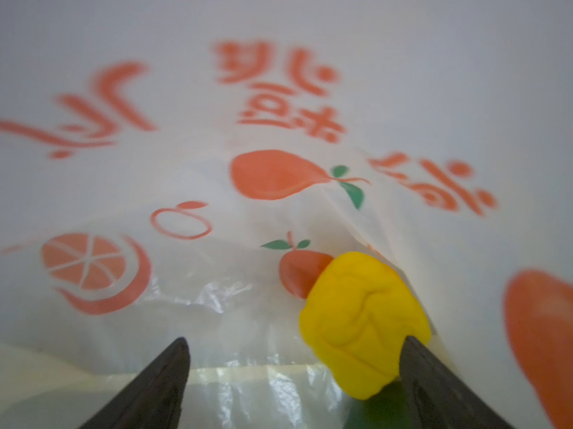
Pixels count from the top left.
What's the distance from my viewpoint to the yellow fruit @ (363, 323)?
Roughly 5.1 in
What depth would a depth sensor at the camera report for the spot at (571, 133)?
Roughly 7.9 in
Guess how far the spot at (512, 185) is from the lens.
Roughly 7.7 in
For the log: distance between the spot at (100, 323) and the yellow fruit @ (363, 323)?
Roughly 7.3 in
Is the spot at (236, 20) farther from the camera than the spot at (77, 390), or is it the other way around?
The spot at (236, 20)
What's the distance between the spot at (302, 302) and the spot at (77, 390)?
Roughly 6.5 in
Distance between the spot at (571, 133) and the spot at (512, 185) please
Roughly 2.9 in
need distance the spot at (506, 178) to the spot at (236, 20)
Roughly 10.9 in
